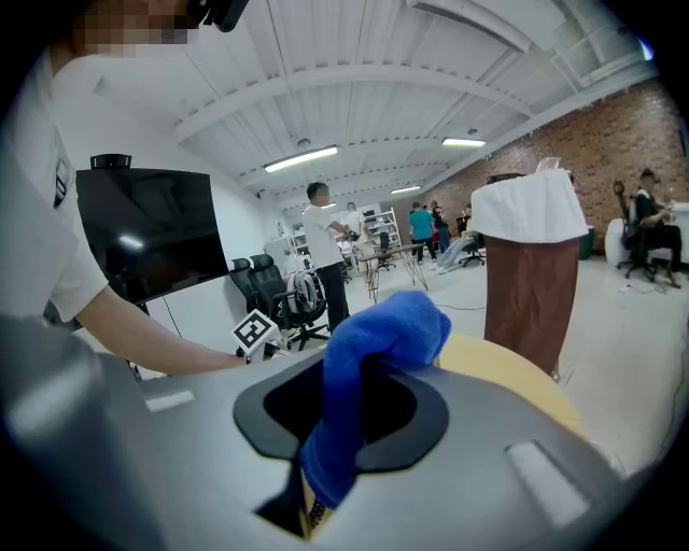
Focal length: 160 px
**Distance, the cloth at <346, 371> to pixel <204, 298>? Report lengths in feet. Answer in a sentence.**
I get 6.8 feet.

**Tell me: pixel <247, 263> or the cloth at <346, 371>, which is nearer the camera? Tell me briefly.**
Going with the cloth at <346, 371>.

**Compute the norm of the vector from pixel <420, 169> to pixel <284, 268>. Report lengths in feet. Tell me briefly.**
Just about 15.1 feet.

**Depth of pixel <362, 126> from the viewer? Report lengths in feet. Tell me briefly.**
Somewhere near 7.3 feet.

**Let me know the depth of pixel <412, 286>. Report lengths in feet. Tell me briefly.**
Approximately 8.6 feet.

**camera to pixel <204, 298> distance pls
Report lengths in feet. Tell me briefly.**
Estimated at 4.7 feet.

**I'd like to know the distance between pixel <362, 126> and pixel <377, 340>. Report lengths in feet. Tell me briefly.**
roughly 10.8 feet

